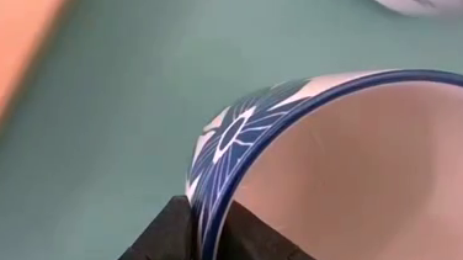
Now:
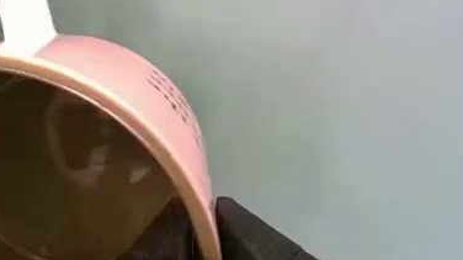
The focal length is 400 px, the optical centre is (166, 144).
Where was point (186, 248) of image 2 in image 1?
on the gripper
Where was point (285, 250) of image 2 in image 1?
on the gripper
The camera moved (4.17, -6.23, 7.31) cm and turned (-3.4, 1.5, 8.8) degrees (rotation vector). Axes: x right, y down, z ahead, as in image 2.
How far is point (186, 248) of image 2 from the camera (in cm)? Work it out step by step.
Match in image 1: it moves with the camera, so can't triangulate
Depth by eye ≈ 7.6 cm
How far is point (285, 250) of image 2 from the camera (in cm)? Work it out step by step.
Match in image 1: it moves with the camera, so can't triangulate
Depth by eye ≈ 7.3 cm
